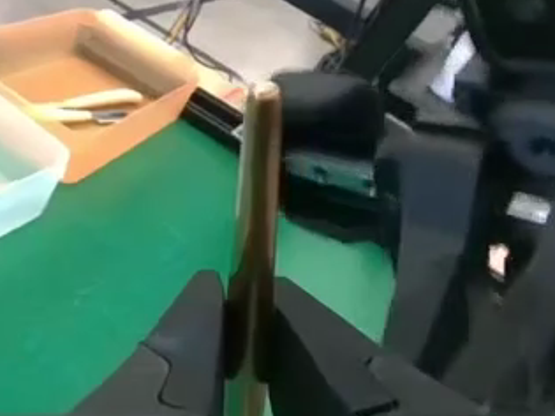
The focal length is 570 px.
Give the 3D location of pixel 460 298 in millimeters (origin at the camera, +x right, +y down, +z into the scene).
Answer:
(41, 21, 139)

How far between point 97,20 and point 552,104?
703 mm

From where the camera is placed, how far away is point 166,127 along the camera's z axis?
0.705 meters

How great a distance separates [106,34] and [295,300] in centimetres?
72.5

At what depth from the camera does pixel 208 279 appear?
0.344 ft

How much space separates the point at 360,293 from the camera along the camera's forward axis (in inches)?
24.76

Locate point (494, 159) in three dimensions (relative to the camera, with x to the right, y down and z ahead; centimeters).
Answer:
(5.4, -1.2, 15.3)

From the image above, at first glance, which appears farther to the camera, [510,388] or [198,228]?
[198,228]

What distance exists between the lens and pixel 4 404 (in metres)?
0.352

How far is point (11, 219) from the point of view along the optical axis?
45.0cm

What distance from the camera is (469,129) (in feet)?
0.507

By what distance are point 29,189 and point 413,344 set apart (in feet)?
1.279

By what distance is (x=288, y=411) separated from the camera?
0.293 ft

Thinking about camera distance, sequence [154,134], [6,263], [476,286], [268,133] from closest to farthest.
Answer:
[268,133] → [476,286] → [6,263] → [154,134]

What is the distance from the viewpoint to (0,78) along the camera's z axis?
2.018 ft

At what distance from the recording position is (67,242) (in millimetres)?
484

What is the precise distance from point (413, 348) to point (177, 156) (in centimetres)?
56.6

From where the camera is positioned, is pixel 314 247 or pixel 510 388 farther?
pixel 314 247

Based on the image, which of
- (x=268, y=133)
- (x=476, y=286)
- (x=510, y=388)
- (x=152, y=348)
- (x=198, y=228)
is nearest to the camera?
(x=152, y=348)

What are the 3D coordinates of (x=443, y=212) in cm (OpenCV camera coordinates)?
(3.9, 0.1, 14.5)

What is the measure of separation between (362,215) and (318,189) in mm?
18

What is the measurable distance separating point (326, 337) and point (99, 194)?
507 millimetres
